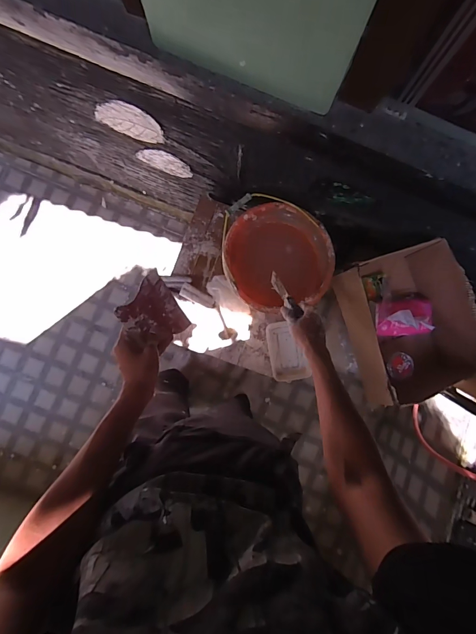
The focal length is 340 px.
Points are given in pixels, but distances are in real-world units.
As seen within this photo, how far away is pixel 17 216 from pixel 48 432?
2.981ft

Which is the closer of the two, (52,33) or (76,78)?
(52,33)

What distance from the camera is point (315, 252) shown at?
0.880 m

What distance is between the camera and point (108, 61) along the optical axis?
63.1 cm

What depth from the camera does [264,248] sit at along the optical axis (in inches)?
36.80

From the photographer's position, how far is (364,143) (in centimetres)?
55.9

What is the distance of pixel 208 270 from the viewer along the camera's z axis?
1037 millimetres

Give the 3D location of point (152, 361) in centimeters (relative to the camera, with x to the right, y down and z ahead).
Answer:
(-13.2, 7.1, 55.7)

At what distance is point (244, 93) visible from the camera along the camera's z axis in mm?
578

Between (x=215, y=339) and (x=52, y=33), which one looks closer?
(x=52, y=33)

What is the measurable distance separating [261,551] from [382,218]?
2.480 ft

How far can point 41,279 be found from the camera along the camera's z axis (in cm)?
155.1

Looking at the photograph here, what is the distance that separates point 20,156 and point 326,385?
1583 mm

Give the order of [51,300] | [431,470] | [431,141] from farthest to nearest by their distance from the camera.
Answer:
[51,300] > [431,470] > [431,141]

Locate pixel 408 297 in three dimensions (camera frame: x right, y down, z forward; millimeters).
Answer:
(511, -59, 957)

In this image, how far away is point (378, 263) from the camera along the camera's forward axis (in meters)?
0.948

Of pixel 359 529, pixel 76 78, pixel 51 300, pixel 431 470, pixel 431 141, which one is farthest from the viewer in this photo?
pixel 51 300

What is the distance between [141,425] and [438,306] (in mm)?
796

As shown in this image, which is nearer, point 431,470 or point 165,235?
point 431,470

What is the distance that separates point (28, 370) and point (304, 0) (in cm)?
151.7

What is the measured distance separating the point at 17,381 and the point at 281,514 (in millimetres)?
1395

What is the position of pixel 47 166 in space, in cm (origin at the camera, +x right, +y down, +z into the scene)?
(-75.6, -61.2, 144.3)

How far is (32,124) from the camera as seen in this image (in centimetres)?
116.3
